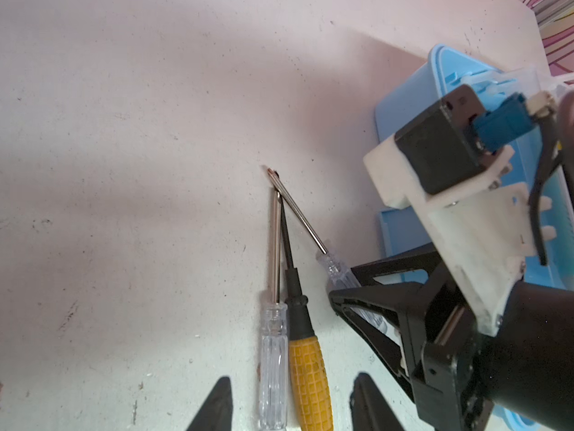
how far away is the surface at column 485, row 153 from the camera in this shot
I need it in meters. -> 0.113 meters
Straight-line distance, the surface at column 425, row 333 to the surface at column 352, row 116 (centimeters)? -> 19.4 centimeters
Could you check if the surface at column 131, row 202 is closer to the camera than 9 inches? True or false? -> True
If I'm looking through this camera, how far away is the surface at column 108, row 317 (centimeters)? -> 15.7 centimeters
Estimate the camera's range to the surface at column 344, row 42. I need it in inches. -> 11.6 inches
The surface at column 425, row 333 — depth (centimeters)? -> 13.7 centimeters
